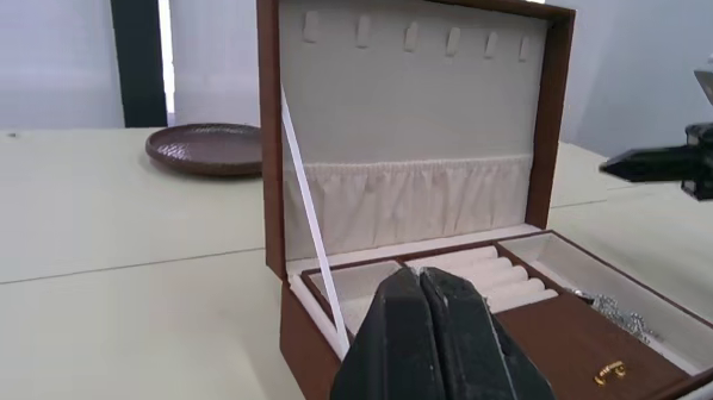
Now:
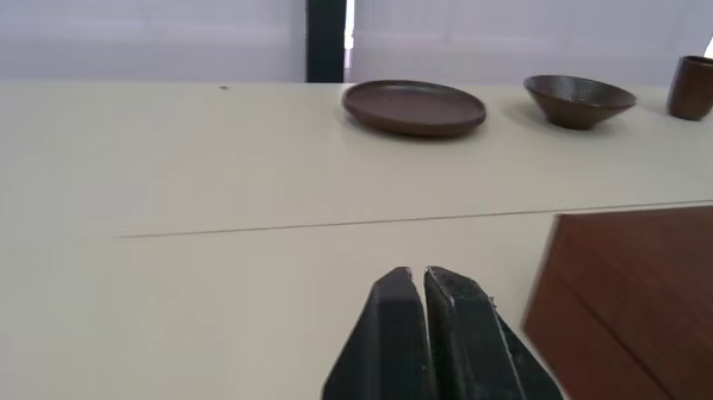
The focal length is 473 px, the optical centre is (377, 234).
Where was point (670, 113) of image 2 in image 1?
hidden
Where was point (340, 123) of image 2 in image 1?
[144, 168]
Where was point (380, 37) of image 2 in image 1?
[202, 82]
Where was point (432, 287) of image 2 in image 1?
on the gripper
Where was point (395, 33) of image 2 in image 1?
[216, 78]
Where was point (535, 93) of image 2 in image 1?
hidden
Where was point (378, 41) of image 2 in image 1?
[199, 85]
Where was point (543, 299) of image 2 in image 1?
[286, 320]
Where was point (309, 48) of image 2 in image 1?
[125, 93]
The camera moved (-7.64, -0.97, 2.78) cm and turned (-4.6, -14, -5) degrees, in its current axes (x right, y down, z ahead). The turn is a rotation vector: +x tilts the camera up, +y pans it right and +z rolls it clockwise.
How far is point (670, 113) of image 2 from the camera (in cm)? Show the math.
In image 1: hidden, so can't triangulate
Depth: about 68.4 cm
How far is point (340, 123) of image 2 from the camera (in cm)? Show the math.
In image 1: (144, 168)
Lens distortion: small
With the camera's turn undone = (144, 168) rotated by (4.6, 14, 5) degrees = (280, 122)
Disparity in x = 280 - 340 = -60 px
Pixels from centre = 280 - 377 = -97 px
Depth = (focal length * move right - pixels from centre * move ahead) / disparity = (473 * (-7.64) - (-97) * 2.78) / (-60) = (-3613.72 - (-269.66)) / (-60) = -3344.06 / (-60) = 55.7 cm
